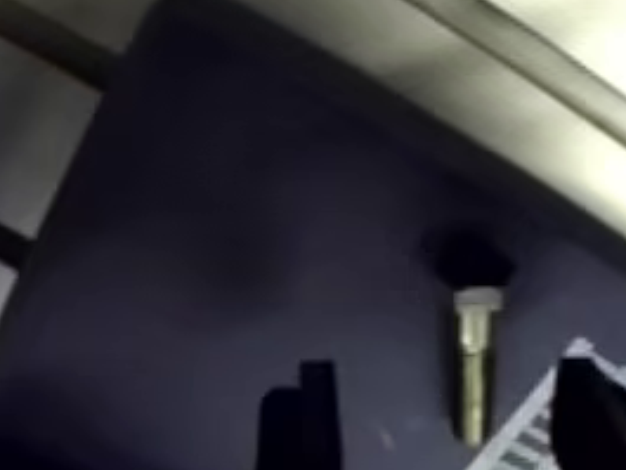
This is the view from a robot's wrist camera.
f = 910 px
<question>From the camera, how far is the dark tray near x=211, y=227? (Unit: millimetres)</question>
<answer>It's 197 mm away.</answer>
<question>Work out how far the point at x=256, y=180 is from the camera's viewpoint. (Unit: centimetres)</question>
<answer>Estimated at 19.2 cm.</answer>
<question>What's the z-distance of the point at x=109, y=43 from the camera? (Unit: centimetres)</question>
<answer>I'd estimate 18.8 cm.</answer>
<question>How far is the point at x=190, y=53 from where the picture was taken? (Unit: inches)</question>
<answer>Roughly 7.1 in.</answer>
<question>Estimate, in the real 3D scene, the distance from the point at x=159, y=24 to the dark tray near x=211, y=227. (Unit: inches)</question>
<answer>Somewhere around 2.2 in.</answer>
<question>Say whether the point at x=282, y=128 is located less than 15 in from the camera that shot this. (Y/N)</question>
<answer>Y</answer>
